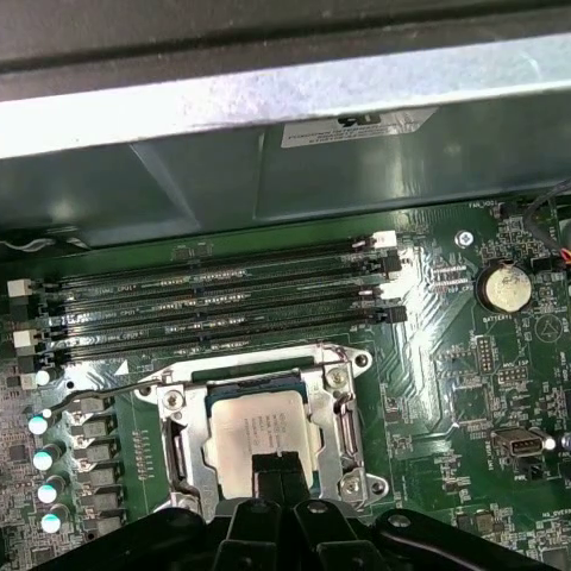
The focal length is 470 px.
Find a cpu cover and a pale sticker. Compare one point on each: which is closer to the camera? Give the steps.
Cpu cover: at (177, 439), depth ~ 19.8 cm
Pale sticker: at (359, 126), depth ~ 9.7 cm
Comparison: 9.7 < 19.8
Answer: pale sticker
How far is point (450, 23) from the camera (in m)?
0.056
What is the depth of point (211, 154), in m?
0.103
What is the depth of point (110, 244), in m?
0.204
